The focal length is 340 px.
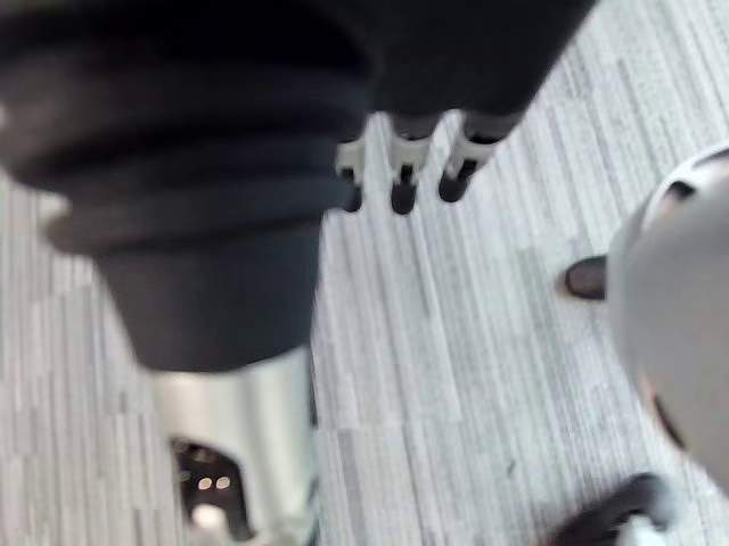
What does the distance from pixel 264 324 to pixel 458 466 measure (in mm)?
571

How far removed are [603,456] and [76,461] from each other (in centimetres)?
118.0

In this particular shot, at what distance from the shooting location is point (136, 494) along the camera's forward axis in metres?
0.791

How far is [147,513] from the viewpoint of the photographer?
0.768 meters

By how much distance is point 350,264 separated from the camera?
63.0cm

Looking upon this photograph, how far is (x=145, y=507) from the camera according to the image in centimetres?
77.2

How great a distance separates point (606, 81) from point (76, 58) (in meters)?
0.670

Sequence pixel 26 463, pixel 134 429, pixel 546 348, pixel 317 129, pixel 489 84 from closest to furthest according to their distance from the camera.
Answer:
pixel 317 129, pixel 489 84, pixel 546 348, pixel 134 429, pixel 26 463

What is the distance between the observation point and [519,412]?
0.503 metres

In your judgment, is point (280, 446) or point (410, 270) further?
point (410, 270)

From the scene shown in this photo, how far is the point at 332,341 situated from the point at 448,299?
22.1 centimetres

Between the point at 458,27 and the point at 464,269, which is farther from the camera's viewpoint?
the point at 464,269

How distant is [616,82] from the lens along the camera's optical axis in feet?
1.628

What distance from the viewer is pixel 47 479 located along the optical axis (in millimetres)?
961

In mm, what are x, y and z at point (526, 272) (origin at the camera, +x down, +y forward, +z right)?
(-21, 514, 258)

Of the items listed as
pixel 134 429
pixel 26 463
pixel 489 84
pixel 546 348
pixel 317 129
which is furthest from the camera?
pixel 26 463

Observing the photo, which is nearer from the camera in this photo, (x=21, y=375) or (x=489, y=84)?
(x=489, y=84)

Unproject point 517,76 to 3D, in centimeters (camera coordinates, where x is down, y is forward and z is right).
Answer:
(-4.3, 7.1, 3.4)

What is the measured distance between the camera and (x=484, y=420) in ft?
1.701

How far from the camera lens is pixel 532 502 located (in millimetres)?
485

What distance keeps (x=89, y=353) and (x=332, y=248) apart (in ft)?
2.524

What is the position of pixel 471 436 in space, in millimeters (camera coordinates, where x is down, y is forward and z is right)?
(228, 523, 177)

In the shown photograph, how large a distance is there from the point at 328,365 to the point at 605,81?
622 mm
